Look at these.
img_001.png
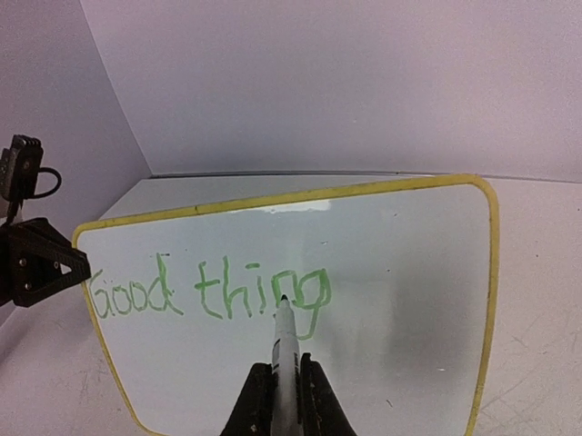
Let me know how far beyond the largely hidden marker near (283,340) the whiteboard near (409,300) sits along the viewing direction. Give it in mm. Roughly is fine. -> 55
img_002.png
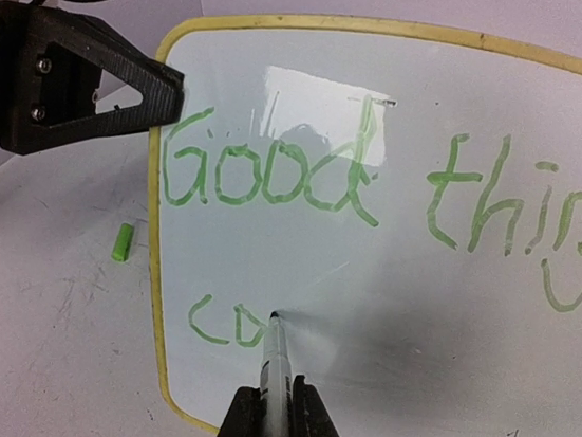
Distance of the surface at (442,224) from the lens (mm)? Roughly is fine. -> 119
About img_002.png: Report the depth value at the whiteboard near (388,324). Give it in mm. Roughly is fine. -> 134
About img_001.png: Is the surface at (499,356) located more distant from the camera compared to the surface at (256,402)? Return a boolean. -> True
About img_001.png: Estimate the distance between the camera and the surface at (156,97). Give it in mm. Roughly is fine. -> 700
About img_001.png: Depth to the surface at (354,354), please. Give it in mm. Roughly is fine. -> 174
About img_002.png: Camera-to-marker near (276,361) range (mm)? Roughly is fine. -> 110
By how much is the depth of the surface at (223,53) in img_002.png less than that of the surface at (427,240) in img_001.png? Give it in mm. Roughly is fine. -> 28
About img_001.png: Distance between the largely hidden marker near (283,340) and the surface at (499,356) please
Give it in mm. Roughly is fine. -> 263
